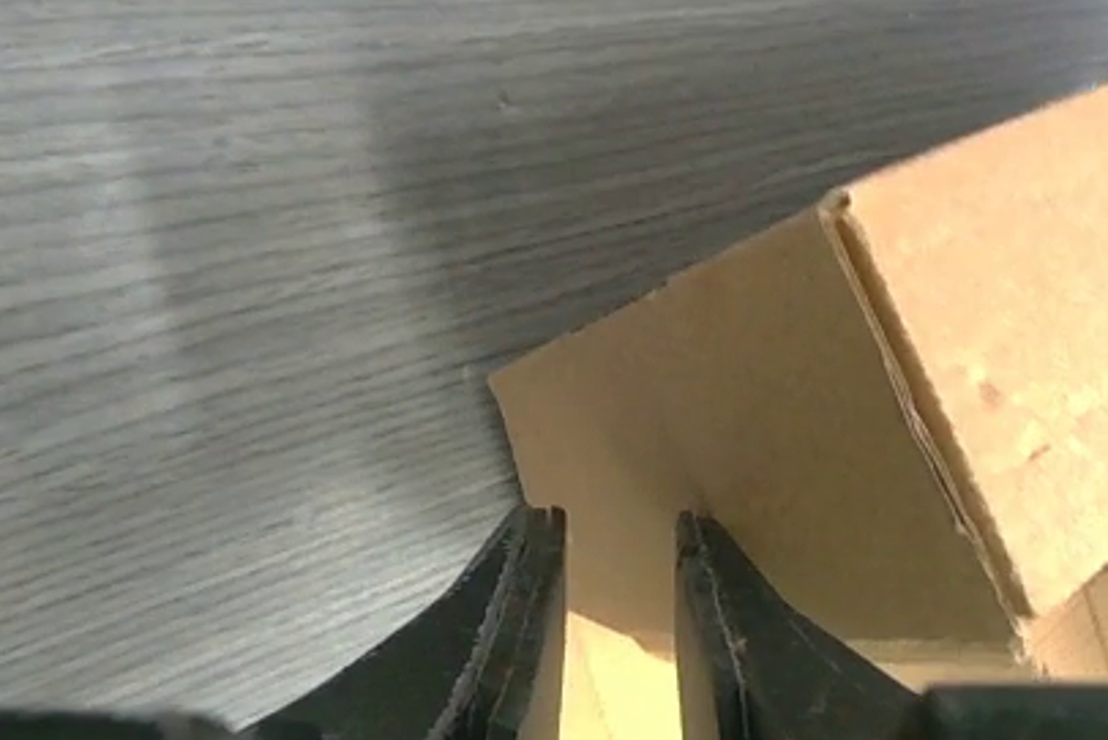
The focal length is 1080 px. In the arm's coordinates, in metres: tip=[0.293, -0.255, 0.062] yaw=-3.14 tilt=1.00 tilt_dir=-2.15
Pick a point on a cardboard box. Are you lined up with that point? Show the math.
Cardboard box: at (951, 383)
Where the gripper would land if lowered vertically: (617, 533)
Gap right in the picture ≈ -0.001 m
Gap up in the picture ≈ 0.024 m
Picture right, in the arm's axes = (cos(yaw), sin(yaw)) = (cos(-3.14), sin(-3.14)) = (-1.000, -0.002)
Picture up, in the arm's axes = (-sin(yaw), cos(yaw)) = (0.002, -1.000)
Move = gap right * picture right + gap up * picture up = -0.001 * (-1.000, -0.002) + 0.024 * (0.002, -1.000) = (0.001, -0.024) m
Target = tip + move = (0.293, -0.255) + (0.001, -0.024) = (0.294, -0.279) m
Length of the move = sqrt(0.001^2 + (-0.024)^2) = 0.024 m
Lined up (within 0.02 m)? 0.024 >= 0.02, so no
